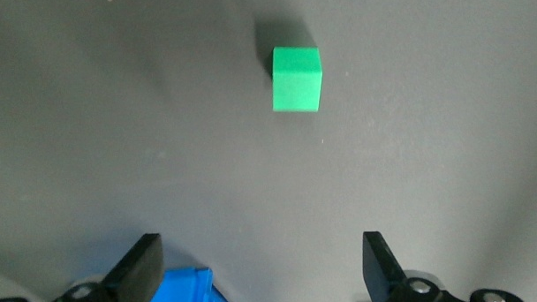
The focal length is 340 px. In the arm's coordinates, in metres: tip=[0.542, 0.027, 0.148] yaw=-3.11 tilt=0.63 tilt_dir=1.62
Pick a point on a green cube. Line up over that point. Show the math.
Green cube: at (296, 79)
Spot straight below the gripper: (268, 78)
Offset right in the image: about 0.022 m
Offset up in the image: about 0.021 m
Image right, in the arm's axes = (cos(yaw), sin(yaw)) = (cos(-3.11), sin(-3.11)) = (-1.000, -0.032)
Image up, in the arm's axes = (-sin(yaw), cos(yaw)) = (0.032, -1.000)
Move = offset right * image right + offset up * image up = 0.022 * (-1.000, -0.032) + 0.021 * (0.032, -1.000) = (-0.021, -0.022) m
Goal = tip + move = (0.542, 0.027) + (-0.021, -0.022) = (0.521, 0.005) m
Length of the move = sqrt((-0.021)^2 + (-0.022)^2) = 0.030 m
Lined up already (within 0.02 m)? 0.030 >= 0.02, so no
